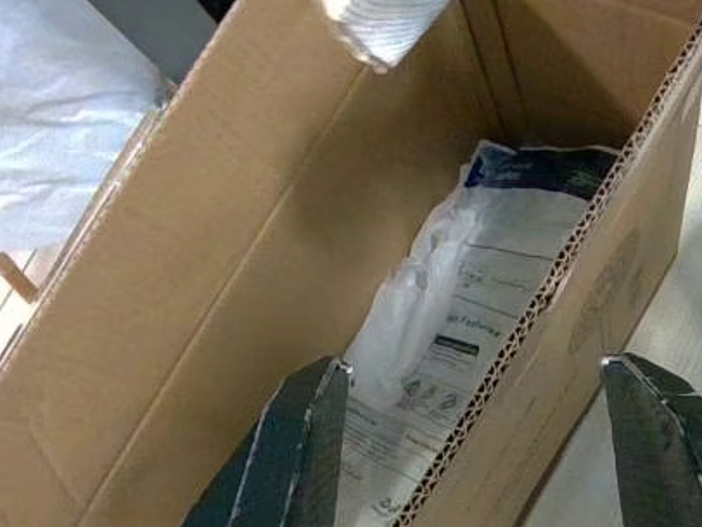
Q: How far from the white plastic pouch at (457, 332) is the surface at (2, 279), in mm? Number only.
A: 716
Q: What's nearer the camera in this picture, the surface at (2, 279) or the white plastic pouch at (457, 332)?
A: white plastic pouch at (457, 332)
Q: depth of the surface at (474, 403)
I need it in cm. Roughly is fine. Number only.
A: 27
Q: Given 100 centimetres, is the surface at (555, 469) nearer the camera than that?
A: Yes
